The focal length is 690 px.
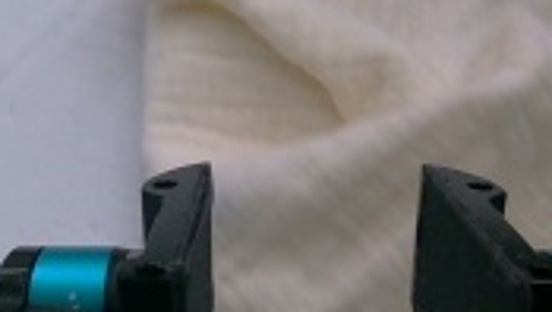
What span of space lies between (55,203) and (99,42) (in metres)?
0.073

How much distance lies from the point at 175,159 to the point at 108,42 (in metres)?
0.069

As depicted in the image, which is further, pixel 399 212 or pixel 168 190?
pixel 399 212

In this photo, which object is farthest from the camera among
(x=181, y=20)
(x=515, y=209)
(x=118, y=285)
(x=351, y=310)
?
(x=181, y=20)

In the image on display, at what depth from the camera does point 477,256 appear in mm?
82

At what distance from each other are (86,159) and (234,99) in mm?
51

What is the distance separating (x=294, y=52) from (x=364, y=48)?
0.022 meters

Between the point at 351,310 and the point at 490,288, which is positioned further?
the point at 351,310

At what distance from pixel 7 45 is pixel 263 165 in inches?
4.46

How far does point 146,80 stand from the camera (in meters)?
0.226

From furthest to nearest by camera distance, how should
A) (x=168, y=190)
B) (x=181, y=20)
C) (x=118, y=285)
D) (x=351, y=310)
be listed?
1. (x=181, y=20)
2. (x=351, y=310)
3. (x=168, y=190)
4. (x=118, y=285)

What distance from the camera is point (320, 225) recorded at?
0.190 m

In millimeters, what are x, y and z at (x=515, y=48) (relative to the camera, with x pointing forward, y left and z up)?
(237, -81, 36)

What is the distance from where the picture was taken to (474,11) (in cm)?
26.6

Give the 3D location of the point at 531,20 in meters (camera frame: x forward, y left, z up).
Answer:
(0.253, -0.092, 0.049)

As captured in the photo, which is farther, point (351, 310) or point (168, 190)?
point (351, 310)

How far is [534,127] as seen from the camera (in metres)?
0.220

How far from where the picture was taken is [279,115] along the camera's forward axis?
221 mm

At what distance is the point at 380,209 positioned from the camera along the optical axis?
195 mm

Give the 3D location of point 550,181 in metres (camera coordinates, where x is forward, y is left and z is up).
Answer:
(0.214, -0.085, -0.008)

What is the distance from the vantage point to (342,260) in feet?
0.613

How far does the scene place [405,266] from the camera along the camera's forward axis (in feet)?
0.616

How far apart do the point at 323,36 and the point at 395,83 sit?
28 millimetres
